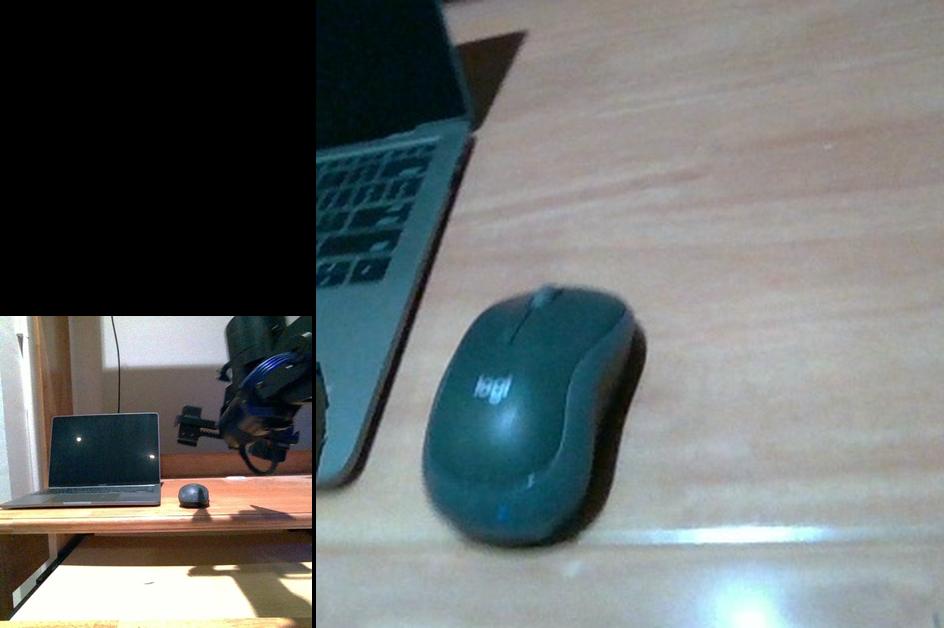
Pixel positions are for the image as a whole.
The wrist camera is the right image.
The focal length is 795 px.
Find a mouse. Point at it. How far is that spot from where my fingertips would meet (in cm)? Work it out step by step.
Where the fingertips would meet: at (637, 392), depth ≈ 10.0 cm
Mouse: at (531, 410), depth ≈ 22.5 cm
Forward = object depth - fingertip depth = 22.5 - 10.0 = 12.5 cm
Right of the fingertips ≈ -2.0 cm
Down from the fingertips ≈ 3.3 cm
Total distance = √(forward² + right² + down²) = √(12.5² + (-2.0)² + 3.3²) = 13.1 cm
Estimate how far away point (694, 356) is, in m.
0.27
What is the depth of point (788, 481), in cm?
22.3
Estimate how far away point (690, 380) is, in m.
0.26
